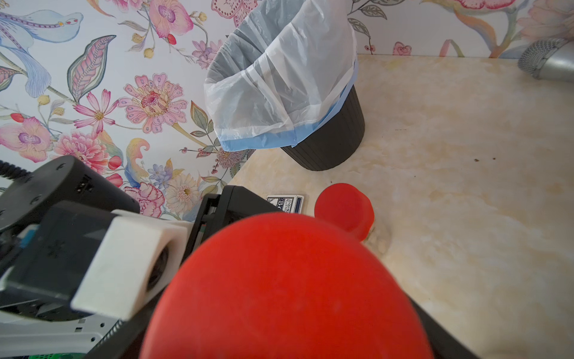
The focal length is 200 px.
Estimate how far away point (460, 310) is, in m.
0.238
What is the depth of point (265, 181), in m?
0.562
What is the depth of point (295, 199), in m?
0.447
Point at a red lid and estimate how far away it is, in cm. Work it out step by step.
Pixel: (343, 207)
Edges: (320, 194), (373, 222)
Size in the image = √((373 - 320)² + (222 - 194)²) = 60 px
Physical size ≈ 7.1 cm
Depth = focal length × physical size / size in the image = 200 × 7.1 / 60 = 23.7 cm
